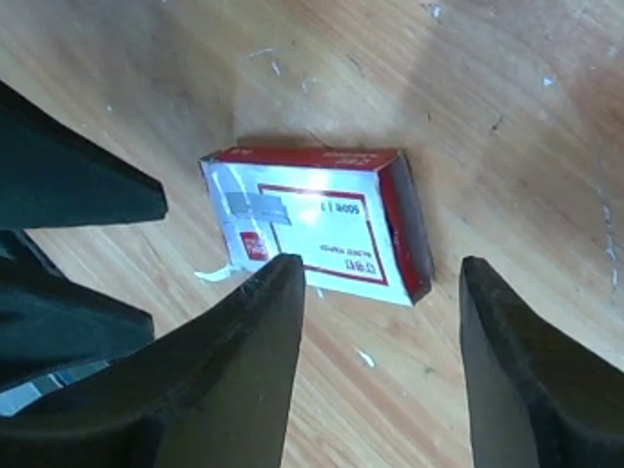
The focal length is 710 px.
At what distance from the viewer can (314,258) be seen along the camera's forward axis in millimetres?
204

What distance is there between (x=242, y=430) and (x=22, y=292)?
106 millimetres

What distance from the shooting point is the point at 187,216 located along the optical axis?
0.887 ft

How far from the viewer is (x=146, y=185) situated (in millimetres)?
239

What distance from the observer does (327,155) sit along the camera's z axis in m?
0.19

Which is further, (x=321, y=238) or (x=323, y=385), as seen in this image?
(x=323, y=385)

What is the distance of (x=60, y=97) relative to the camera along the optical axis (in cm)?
29.7

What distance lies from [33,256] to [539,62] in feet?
1.13

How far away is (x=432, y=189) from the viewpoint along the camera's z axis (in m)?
0.18

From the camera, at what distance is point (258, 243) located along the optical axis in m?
0.22

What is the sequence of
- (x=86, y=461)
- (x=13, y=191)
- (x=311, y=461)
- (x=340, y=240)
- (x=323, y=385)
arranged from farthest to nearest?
(x=311, y=461) > (x=323, y=385) > (x=13, y=191) > (x=340, y=240) > (x=86, y=461)

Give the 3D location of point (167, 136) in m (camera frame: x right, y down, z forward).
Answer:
(-0.049, -0.034, 0.253)

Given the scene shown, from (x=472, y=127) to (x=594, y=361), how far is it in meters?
0.08

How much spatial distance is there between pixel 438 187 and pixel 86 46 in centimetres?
15.5

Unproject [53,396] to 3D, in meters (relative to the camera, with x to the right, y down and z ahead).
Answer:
(-0.028, 0.017, 0.082)

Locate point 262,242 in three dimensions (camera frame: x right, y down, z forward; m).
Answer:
(-0.014, 0.002, 0.219)

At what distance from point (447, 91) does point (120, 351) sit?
0.384 feet

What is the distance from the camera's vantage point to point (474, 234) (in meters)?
0.17

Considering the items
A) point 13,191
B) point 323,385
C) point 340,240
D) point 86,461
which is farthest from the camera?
point 323,385

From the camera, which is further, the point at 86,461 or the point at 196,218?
the point at 196,218

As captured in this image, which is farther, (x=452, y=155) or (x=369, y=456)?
(x=369, y=456)

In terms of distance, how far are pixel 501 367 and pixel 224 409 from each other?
0.03 m

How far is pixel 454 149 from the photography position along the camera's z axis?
0.543 ft
